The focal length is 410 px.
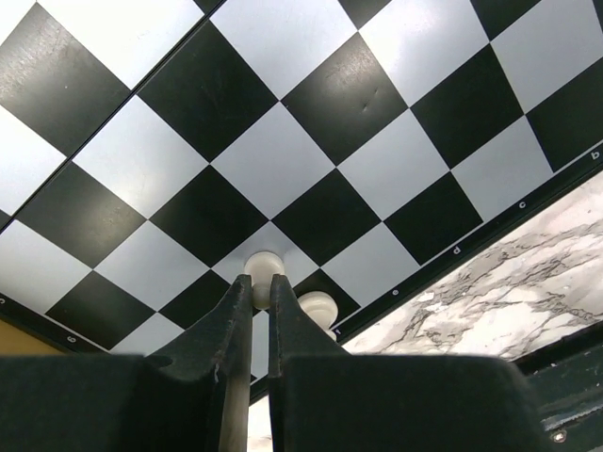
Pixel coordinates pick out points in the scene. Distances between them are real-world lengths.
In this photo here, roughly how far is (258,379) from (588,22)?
0.16m

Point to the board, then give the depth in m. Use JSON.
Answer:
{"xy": [275, 160], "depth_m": 0.141}

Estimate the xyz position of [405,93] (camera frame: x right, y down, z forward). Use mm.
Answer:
(34, -44, 137)

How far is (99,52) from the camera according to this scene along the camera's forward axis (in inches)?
4.51

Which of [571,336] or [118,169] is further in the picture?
[571,336]

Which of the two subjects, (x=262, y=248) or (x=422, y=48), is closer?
(x=422, y=48)

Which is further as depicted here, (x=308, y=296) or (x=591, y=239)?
(x=591, y=239)

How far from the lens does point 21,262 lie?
0.474ft

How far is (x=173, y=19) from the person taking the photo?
0.374 ft

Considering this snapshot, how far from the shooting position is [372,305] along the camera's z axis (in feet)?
0.61

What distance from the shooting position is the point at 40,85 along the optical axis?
0.12 metres

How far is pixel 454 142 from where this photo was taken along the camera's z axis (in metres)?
0.15

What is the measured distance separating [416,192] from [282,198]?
5.2 centimetres

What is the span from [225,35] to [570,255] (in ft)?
0.65

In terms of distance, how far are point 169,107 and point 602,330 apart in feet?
0.91

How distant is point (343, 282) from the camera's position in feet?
0.57

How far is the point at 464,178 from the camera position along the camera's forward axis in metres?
0.16

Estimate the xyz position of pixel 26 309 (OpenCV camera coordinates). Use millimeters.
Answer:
(-109, 33, 156)
